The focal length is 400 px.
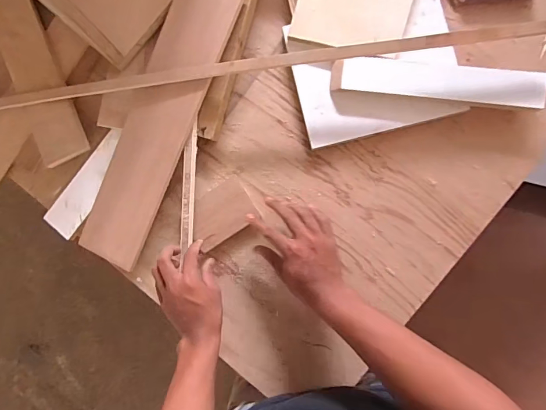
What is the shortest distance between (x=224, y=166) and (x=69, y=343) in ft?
3.845

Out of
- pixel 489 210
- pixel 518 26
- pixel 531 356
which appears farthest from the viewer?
pixel 531 356

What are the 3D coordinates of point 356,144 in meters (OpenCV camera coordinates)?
(0.128, -0.095, 0.654)

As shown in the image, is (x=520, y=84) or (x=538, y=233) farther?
(x=538, y=233)

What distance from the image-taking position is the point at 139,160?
2.090ft

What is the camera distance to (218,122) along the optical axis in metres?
0.650

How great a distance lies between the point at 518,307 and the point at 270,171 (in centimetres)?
90.0

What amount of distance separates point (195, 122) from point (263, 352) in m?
0.386

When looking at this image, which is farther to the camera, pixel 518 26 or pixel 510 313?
pixel 510 313

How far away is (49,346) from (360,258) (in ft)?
4.358

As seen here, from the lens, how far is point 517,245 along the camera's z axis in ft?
3.940

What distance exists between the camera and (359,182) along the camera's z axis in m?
0.648

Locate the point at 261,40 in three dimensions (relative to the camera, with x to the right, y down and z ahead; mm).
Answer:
(-23, -274, 673)

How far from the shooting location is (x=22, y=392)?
139.3 centimetres

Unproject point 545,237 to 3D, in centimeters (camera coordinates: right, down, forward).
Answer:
(72.2, 8.9, 116.6)

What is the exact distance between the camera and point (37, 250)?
1.468 metres

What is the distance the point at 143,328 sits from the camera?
137.1cm

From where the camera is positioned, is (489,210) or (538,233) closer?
(489,210)

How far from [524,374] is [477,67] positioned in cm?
87.9

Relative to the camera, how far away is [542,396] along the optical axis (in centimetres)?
110.1

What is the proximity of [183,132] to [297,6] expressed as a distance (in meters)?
0.270

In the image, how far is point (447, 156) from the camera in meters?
0.658

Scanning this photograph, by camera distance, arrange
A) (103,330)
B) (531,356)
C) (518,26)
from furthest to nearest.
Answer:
1. (103,330)
2. (531,356)
3. (518,26)
